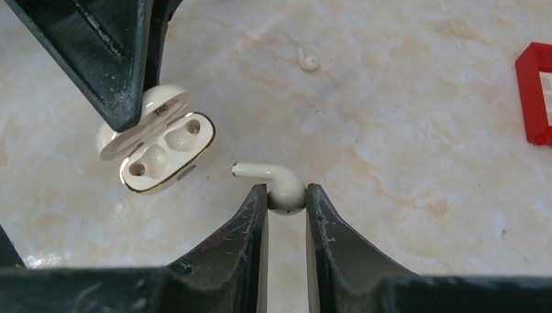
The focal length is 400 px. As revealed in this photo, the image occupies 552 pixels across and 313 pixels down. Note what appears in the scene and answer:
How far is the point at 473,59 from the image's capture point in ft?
1.314

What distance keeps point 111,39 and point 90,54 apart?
0.012m

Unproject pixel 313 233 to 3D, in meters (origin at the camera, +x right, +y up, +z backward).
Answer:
(0.009, -0.019, -0.099)

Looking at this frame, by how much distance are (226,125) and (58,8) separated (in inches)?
7.56

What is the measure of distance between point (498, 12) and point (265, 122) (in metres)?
0.302

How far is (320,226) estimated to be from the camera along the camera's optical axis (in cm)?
10.1

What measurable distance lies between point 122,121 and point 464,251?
11.01 inches

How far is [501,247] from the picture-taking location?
0.320 metres

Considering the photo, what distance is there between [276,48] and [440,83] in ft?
0.559

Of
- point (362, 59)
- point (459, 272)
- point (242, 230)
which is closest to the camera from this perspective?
point (242, 230)

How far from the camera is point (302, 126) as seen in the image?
36.6 cm

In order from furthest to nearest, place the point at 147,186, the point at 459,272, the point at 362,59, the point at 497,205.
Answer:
the point at 362,59
the point at 497,205
the point at 459,272
the point at 147,186

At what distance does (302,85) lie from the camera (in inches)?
15.13

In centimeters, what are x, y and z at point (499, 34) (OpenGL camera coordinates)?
(24.7, 13.5, -41.4)

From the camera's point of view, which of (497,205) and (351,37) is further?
(351,37)

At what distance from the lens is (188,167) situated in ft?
0.682

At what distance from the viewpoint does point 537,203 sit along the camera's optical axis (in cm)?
33.5

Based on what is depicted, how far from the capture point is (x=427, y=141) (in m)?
0.360

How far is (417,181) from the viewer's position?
1.128 feet

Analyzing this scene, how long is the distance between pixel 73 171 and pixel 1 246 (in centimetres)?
7.5

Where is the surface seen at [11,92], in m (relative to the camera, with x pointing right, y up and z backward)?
(-0.247, 0.060, -0.381)

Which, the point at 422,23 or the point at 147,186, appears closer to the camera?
the point at 147,186
